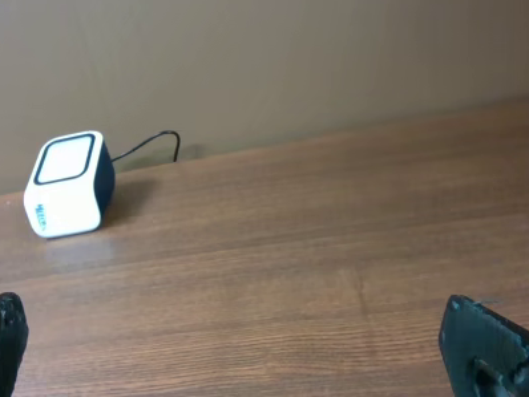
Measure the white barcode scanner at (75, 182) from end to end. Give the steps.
Actual size ~ 11.3 cm
Endpoints: (24, 192), (115, 176)
Size in the image = sqrt((115 - 24)**2 + (192 - 176)**2) = 92 px
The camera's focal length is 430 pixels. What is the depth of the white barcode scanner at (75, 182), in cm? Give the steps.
Distance from the camera = focal length * actual size / size in the image = 430 * 11.3 / 92 = 52.8 cm
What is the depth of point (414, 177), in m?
0.47
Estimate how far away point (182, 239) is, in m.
0.46
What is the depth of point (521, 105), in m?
0.57
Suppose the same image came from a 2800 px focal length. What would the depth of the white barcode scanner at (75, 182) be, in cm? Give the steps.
Distance from the camera = focal length * actual size / size in the image = 2800 * 11.3 / 92 = 343.9 cm
